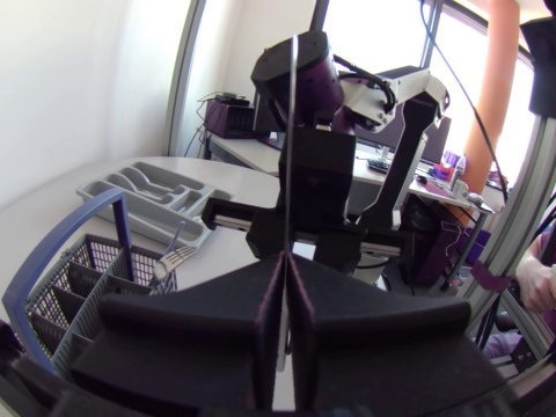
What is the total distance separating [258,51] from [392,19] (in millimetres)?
1402

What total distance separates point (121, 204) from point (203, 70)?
1.668 meters

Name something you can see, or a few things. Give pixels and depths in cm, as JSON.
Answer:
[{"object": "organizer", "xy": [151, 190], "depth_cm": 70.4}]

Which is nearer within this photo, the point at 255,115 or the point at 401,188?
the point at 401,188

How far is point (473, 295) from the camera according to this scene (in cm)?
18.5

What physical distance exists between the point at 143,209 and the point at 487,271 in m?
0.658

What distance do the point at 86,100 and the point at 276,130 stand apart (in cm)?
99.4

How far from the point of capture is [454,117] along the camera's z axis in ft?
6.742

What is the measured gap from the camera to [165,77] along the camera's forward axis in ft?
3.787

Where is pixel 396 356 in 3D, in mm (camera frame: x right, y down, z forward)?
(20, 26, 37)

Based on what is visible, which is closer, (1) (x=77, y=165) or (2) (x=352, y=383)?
(2) (x=352, y=383)

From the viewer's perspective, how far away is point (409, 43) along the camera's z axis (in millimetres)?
2011

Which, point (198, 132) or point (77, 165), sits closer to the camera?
point (77, 165)

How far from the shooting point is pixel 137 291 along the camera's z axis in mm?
286

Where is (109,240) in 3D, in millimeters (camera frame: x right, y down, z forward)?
(-244, 50, 323)

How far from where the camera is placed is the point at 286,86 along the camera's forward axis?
0.169 meters

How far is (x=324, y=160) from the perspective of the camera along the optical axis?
143mm

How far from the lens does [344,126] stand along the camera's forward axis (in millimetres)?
234
